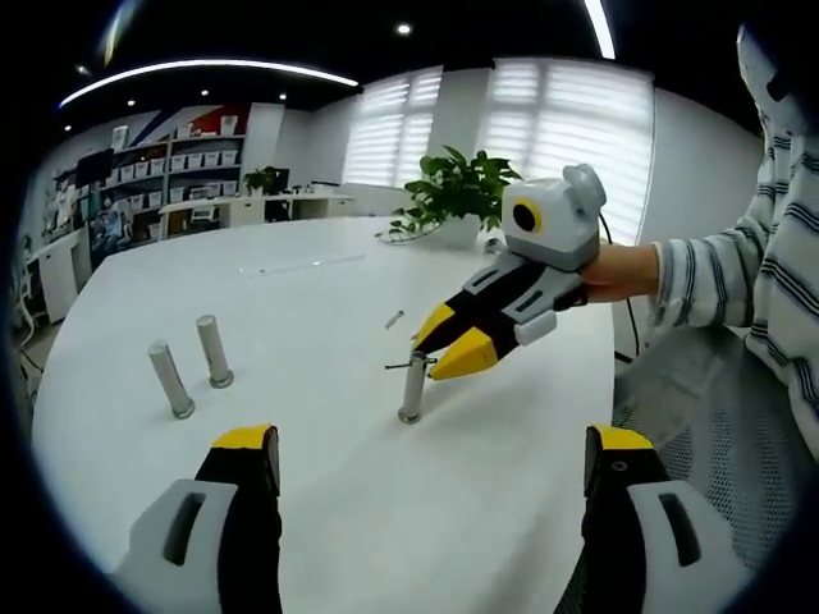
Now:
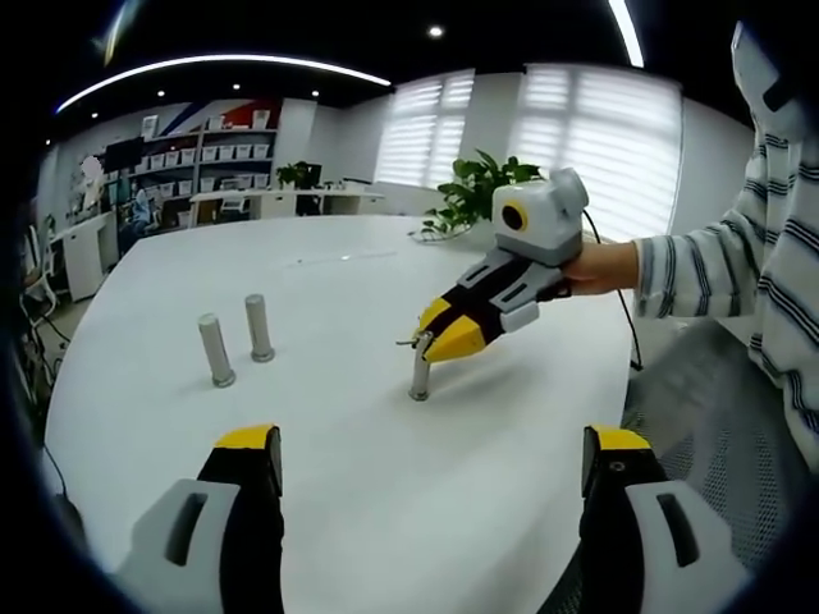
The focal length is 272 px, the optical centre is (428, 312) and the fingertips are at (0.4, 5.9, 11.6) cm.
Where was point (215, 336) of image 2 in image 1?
[167, 364]
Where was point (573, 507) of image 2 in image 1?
[576, 512]
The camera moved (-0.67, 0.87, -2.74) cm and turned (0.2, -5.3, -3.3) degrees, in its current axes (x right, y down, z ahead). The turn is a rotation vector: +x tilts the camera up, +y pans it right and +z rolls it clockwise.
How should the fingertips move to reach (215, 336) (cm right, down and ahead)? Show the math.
In image 1: (167, 364)
Lens distortion: too large to triangulate
Depth ≈ 17.2 cm
Right of the camera ≈ -17.5 cm
Down from the camera ≈ 2.0 cm
Offset = (right, down, depth) - fingertips = (-17.5, 2.0, 17.2) - (0.4, 5.9, 11.6) = (-17.9, -3.9, 5.6) cm
Between the fingers? no
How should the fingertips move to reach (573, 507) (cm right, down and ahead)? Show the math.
In image 1: (576, 512)
Lens distortion: too large to triangulate
Depth ≈ 14.5 cm
Right of the camera ≈ 11.2 cm
Down from the camera ≈ 14.9 cm
Offset = (right, down, depth) - fingertips = (11.2, 14.9, 14.5) - (0.4, 5.9, 11.6) = (10.8, 9.0, 2.9) cm
Between the fingers? no
